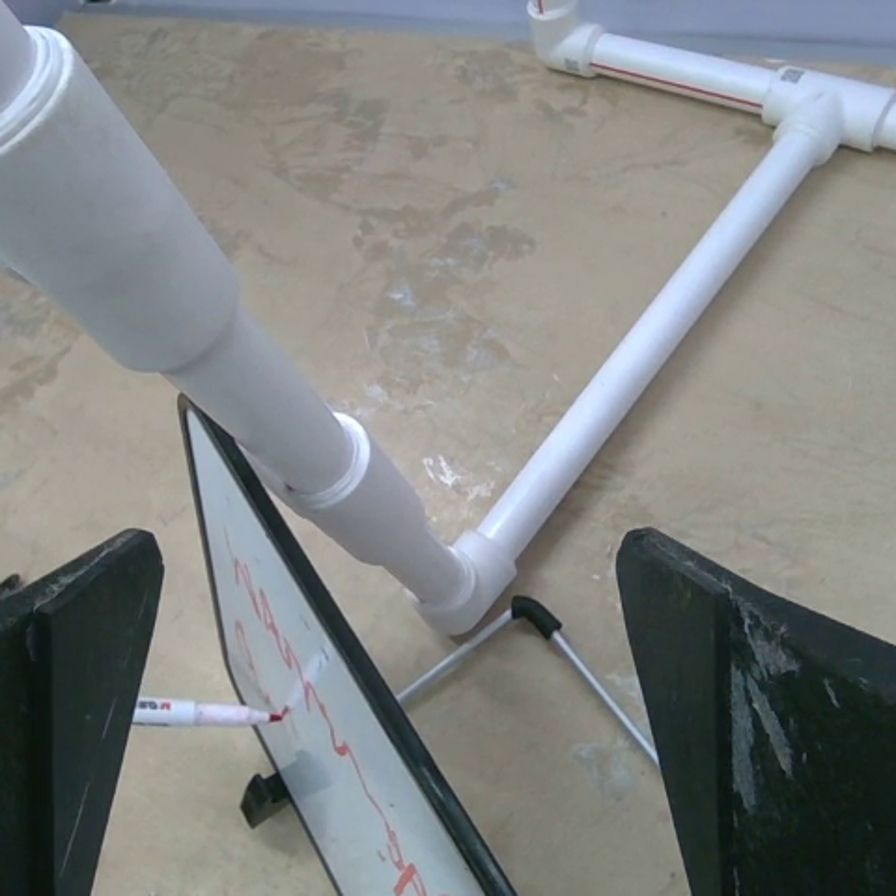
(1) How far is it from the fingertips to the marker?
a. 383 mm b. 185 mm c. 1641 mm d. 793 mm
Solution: b. 185 mm
